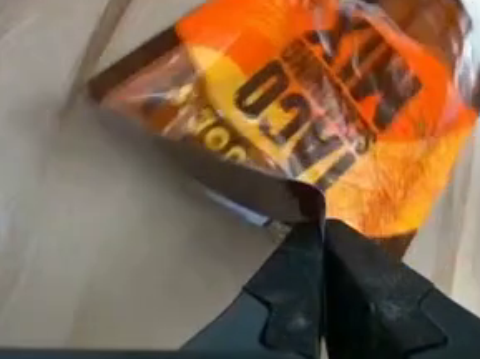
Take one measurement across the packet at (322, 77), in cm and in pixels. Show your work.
Real size ≈ 7.8 cm
Edge pixels: (206, 2), (453, 162)
Size in pixels = sqrt((453 - 206)^2 + (162 - 2)^2) = 294 px
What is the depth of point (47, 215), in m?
0.100
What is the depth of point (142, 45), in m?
0.114
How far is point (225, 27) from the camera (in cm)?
12.2
